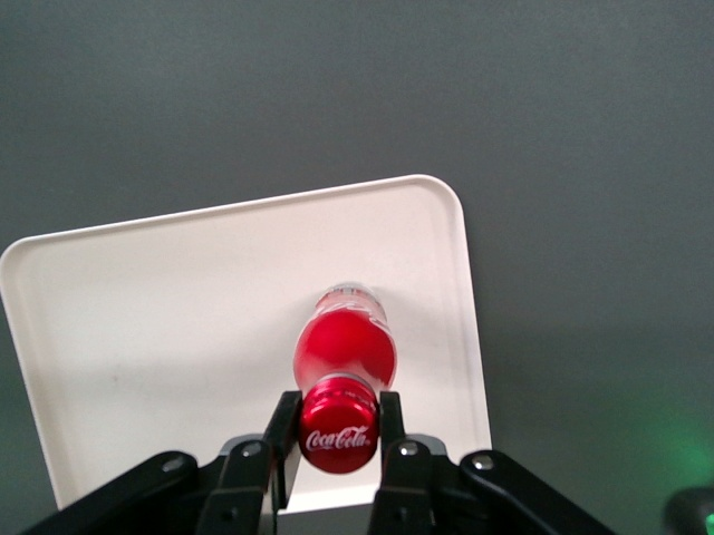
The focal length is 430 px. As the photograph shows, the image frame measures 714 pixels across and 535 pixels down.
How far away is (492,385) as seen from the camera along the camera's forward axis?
0.365 meters

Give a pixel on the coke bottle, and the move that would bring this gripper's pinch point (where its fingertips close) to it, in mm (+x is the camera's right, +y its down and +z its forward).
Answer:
(344, 354), offset (2, -16, 28)

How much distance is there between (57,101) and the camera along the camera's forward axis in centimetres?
32.4

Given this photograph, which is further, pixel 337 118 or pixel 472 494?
pixel 337 118

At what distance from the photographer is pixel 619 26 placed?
31.1cm

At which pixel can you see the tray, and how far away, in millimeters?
(167, 302), 350 millimeters

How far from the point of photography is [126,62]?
319 mm

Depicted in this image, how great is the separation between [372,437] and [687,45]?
1.202ft

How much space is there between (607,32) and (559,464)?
35.4 centimetres

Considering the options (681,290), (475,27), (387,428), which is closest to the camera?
(387,428)

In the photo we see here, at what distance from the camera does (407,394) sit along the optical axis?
1.188ft

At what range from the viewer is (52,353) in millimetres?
358

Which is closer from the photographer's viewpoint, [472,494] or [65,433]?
[472,494]

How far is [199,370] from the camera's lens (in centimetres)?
36.0

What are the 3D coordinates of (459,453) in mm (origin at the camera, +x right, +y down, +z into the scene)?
(84, 159, 368)

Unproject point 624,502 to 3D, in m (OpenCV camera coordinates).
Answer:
(0.238, 0.213, 0.386)

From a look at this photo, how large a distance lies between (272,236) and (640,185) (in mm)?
291

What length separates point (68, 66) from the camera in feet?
1.048

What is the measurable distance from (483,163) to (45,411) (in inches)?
16.44
